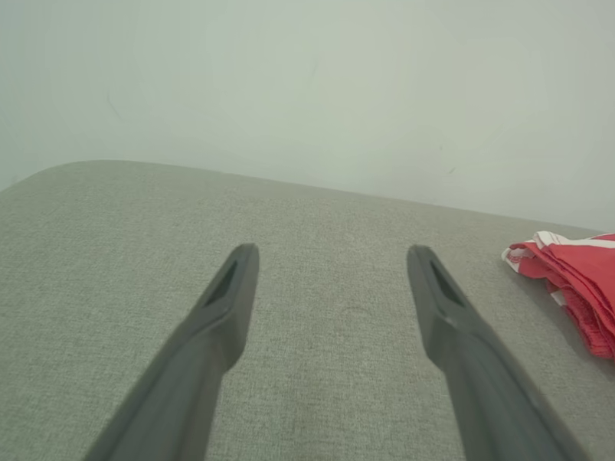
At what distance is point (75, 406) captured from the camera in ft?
0.636

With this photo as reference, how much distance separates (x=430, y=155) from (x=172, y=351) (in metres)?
0.650

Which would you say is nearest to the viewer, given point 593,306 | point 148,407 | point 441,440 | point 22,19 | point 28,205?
point 148,407

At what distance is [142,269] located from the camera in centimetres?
28.7

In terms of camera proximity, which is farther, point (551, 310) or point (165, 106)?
point (165, 106)

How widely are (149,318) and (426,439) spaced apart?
18.8 cm

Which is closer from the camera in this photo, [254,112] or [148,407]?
[148,407]

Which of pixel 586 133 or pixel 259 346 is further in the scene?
pixel 586 133

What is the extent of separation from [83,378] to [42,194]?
0.260 meters

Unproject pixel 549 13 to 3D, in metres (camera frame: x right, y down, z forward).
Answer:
(0.365, -0.329, 0.544)

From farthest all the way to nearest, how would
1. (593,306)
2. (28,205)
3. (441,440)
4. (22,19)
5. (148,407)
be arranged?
(22,19), (28,205), (593,306), (441,440), (148,407)

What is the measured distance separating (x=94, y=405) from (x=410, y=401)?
0.587 feet

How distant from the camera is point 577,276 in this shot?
28.0 centimetres

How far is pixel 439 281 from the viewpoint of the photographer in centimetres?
9.2

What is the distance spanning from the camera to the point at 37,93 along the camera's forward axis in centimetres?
62.1

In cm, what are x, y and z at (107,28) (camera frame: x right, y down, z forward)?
(-30.5, -30.9, 57.5)

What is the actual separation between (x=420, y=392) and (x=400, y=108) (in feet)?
1.663

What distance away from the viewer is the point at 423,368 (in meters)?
0.236

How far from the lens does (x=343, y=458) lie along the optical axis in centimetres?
18.8

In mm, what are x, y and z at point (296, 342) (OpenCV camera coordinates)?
(-7, 74, 243)

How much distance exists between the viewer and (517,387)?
0.207ft

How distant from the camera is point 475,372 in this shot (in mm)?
69

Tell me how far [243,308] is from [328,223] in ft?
0.968
